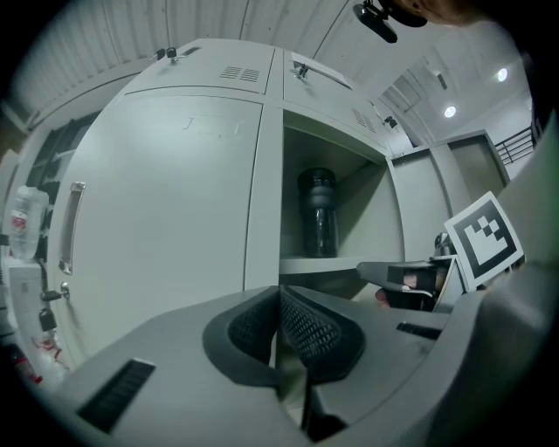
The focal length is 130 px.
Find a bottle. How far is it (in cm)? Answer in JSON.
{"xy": [319, 213], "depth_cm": 25.4}
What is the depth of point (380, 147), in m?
0.235
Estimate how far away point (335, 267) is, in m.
0.199
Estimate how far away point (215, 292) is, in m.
0.094
